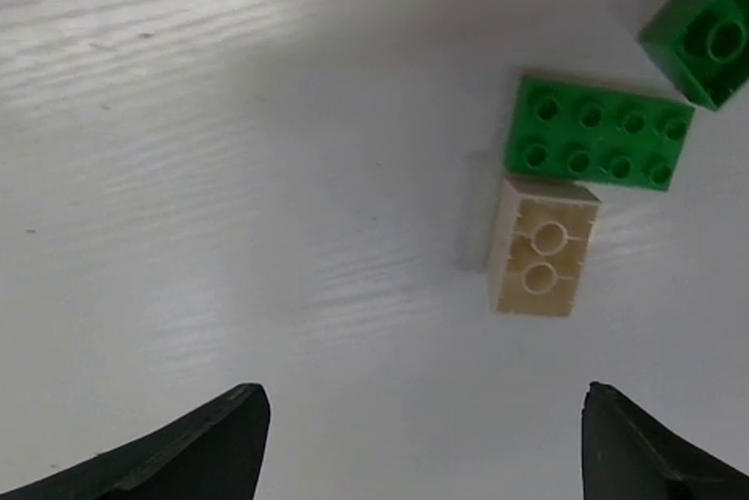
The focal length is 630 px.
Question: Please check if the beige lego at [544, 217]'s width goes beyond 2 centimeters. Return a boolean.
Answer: true

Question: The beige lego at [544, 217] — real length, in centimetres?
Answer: 5.0 centimeters

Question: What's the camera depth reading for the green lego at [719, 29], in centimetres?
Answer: 20.1 centimeters

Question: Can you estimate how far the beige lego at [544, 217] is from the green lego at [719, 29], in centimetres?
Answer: 8.1 centimeters

